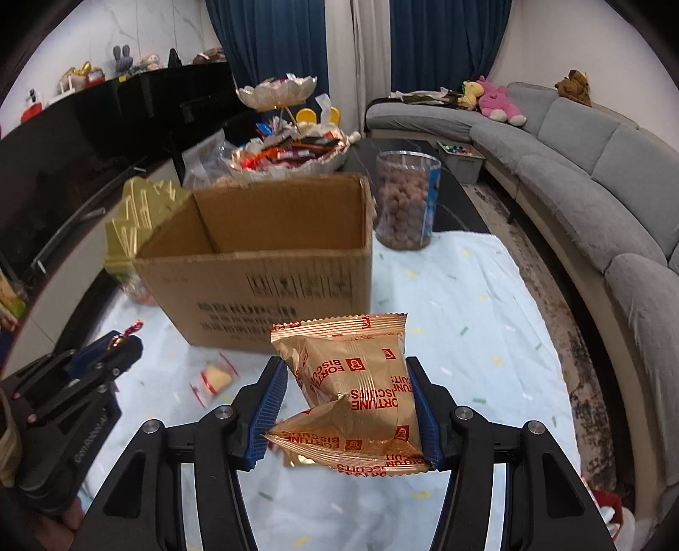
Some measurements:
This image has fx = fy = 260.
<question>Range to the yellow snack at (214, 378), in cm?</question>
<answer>26.3</answer>
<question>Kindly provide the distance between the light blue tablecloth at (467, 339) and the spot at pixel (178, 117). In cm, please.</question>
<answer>186.0</answer>
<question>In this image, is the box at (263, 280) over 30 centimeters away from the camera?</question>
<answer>No</answer>
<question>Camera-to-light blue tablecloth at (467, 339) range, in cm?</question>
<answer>29.1</answer>
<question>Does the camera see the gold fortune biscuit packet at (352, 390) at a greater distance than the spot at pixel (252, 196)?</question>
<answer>No</answer>
